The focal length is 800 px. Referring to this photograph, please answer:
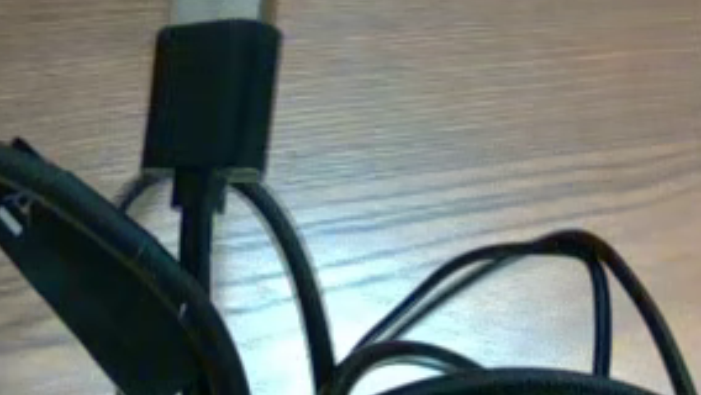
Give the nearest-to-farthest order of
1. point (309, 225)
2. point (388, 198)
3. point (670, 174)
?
1. point (309, 225)
2. point (388, 198)
3. point (670, 174)

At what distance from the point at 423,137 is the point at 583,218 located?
0.346ft

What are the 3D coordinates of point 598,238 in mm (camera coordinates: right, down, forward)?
(106, 19, 373)

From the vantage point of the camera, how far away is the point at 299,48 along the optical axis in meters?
0.253

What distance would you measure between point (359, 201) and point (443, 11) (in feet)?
0.231

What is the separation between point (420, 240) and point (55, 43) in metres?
0.153

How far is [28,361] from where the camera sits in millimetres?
212

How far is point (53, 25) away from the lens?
0.661ft

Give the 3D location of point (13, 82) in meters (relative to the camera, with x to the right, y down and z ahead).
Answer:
(-0.086, -0.030, 0.197)

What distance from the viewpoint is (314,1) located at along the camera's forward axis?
0.253 m

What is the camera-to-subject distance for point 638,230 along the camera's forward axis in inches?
15.40

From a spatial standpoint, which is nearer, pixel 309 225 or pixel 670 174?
pixel 309 225

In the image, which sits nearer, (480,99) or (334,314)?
(334,314)

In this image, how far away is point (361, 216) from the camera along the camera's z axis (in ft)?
0.923

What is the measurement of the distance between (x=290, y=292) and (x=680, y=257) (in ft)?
0.770

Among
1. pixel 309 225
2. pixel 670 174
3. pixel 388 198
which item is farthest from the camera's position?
pixel 670 174

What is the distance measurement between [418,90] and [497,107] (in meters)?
0.041

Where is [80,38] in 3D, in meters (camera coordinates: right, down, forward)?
(-0.071, -0.042, 0.207)

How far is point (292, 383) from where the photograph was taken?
27.6cm

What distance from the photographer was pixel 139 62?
21.9 centimetres

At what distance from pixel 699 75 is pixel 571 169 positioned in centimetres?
9.0

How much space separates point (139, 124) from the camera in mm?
222
